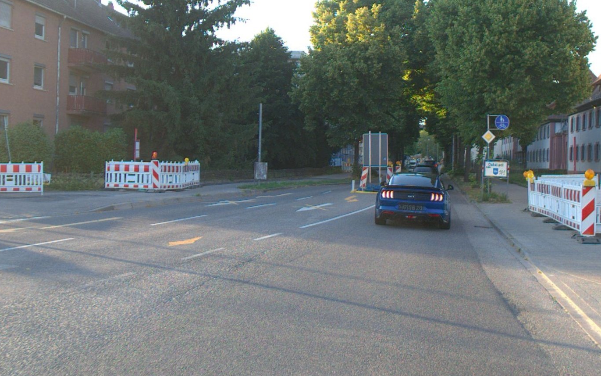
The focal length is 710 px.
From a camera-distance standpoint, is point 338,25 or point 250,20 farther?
point 338,25

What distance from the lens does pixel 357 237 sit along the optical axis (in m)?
14.9

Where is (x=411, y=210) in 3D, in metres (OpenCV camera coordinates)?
(2.65, 0.52, 16.92)

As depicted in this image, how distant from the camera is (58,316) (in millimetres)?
6798

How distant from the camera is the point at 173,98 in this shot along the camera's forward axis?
3862 centimetres

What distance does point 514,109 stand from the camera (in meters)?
30.0

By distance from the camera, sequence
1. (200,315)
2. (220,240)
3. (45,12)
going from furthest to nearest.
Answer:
(45,12), (220,240), (200,315)

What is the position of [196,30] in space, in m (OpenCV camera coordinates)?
(-6.39, -9.19, 43.09)

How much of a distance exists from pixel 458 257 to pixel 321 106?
5370 cm

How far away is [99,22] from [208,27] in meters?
10.9

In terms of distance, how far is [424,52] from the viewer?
62.0 m

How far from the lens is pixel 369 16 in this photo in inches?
2395

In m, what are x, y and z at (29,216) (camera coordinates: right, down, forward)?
(-6.62, 0.66, 17.42)

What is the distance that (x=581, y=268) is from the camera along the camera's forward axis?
1133 cm

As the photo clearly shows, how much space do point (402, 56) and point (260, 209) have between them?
34.2 m

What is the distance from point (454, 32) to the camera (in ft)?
101

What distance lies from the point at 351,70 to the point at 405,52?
443 inches

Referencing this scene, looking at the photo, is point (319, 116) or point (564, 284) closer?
point (564, 284)

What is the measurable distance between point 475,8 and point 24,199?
66.3 feet

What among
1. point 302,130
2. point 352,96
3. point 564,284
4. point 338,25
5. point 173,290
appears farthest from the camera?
point 302,130

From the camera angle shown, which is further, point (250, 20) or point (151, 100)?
point (250, 20)

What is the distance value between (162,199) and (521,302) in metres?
15.8

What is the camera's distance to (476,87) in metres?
29.9
